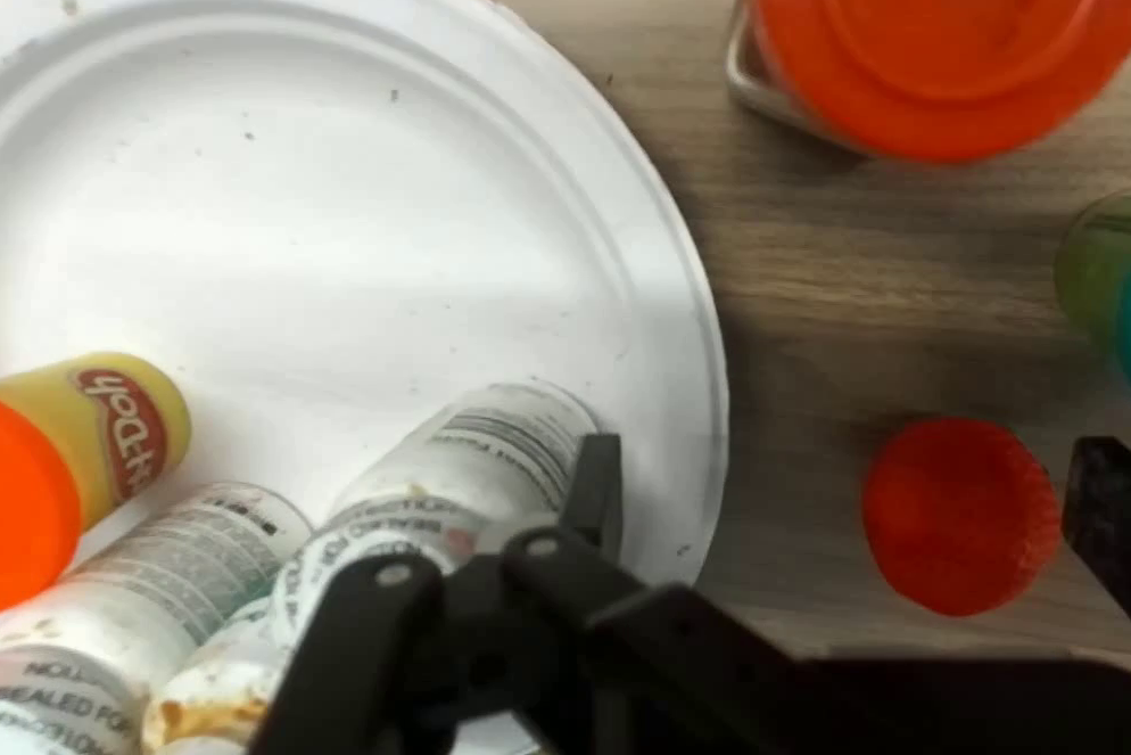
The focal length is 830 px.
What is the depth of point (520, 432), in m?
0.182
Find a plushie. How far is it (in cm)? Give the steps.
Position in the image: (959, 515)
Endpoints: (888, 439), (1025, 589)
Size in pixels = √((1025 - 888)² + (589 - 439)²) = 203 px
True size ≈ 4.3 cm
Distance = focal length × true size / size in pixels = 830 × 4.3 / 203 = 17.6 cm
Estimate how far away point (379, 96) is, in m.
0.196
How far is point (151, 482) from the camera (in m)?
0.214
